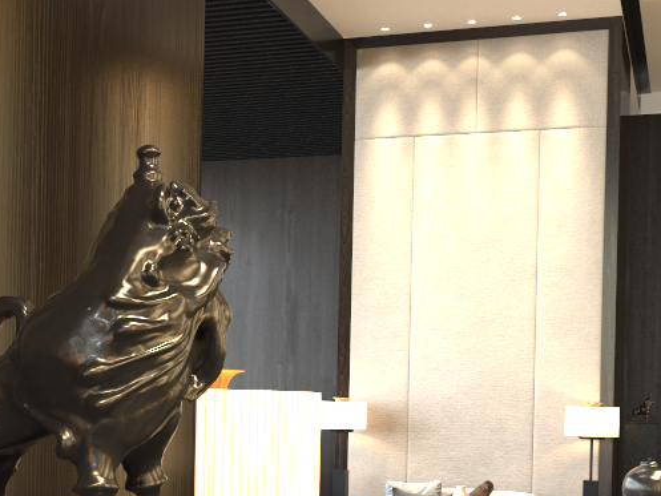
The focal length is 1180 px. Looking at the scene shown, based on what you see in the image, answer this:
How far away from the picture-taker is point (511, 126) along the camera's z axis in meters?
9.13

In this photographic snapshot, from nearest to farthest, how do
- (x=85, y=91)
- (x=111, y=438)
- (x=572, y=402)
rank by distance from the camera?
(x=111, y=438)
(x=85, y=91)
(x=572, y=402)

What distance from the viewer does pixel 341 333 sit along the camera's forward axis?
9287mm

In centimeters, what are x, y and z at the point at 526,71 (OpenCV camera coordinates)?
(146, -131, 916)

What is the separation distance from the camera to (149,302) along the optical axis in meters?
0.66

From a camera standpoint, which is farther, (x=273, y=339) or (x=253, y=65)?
(x=273, y=339)

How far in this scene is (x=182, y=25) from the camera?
1.35 m

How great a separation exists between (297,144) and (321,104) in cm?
164

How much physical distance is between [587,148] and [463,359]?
5.91 ft

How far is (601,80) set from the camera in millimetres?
8984

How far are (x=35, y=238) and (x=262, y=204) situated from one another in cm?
1189

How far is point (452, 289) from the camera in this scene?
9.09 m

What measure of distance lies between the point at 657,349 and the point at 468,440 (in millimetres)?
3380

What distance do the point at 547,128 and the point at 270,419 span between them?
7807 millimetres

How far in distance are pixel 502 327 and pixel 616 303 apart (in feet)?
2.78

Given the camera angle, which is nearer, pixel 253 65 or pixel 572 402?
pixel 572 402

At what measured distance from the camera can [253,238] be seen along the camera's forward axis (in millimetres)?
12870

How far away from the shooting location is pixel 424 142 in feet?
30.6

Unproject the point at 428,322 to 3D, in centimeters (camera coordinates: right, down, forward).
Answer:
(76, 58, 911)

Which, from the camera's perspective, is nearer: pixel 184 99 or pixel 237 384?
pixel 184 99

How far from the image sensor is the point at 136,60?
4.03 feet

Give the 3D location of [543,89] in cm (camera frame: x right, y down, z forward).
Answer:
(159, -116, 910)

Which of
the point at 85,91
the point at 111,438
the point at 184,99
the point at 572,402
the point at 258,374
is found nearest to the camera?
the point at 111,438
